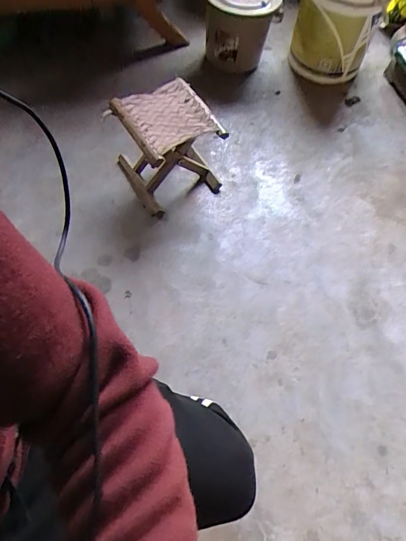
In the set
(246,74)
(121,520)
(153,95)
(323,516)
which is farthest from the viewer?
(246,74)

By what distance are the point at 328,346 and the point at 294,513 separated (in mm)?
365

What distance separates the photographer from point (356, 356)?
95.3 cm

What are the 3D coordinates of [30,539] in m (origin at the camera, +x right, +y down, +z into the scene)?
(-0.208, 0.324, 0.479)

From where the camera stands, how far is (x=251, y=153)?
4.127 feet

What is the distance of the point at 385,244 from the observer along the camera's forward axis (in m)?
1.115

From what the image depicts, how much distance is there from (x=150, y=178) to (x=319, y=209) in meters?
0.493

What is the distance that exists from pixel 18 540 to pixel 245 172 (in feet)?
3.302

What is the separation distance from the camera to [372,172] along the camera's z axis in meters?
1.249

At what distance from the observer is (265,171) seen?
1.213 meters

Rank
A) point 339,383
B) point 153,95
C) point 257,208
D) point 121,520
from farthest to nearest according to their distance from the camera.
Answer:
point 257,208 > point 153,95 > point 339,383 > point 121,520

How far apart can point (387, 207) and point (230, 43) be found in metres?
0.738

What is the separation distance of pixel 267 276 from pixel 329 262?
171 mm

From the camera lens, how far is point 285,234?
1.099 metres

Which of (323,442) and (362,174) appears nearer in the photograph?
(323,442)

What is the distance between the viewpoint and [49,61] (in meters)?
1.172

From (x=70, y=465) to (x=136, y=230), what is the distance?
85.9cm

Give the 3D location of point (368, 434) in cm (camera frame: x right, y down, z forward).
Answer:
(36.1, 35.7, 86.7)

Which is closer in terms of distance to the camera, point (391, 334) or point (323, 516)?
point (323, 516)

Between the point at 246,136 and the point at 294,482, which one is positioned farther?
the point at 246,136

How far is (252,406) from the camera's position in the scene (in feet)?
2.909

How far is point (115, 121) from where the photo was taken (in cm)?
114.1

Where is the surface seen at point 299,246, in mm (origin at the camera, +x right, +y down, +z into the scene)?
(259, -65, 1072)
